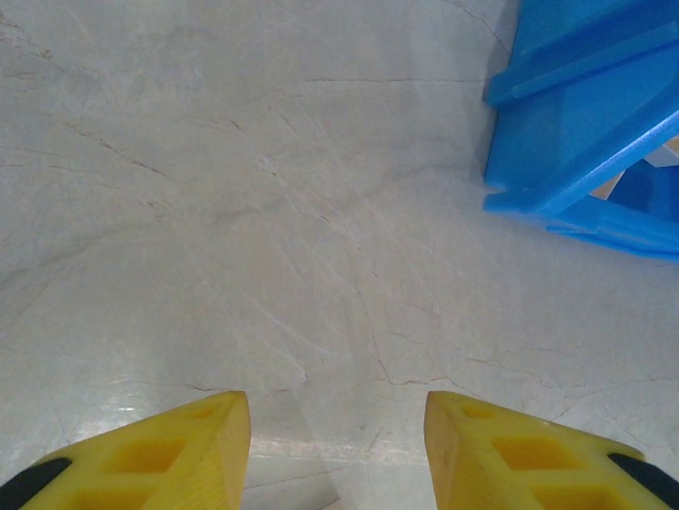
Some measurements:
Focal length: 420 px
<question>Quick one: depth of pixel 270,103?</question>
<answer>193mm.</answer>
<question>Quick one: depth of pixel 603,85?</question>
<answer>160mm.</answer>
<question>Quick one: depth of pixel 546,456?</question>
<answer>69mm.</answer>
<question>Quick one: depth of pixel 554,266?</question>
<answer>252mm.</answer>
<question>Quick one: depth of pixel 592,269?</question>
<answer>261mm.</answer>
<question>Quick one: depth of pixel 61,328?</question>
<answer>176mm.</answer>
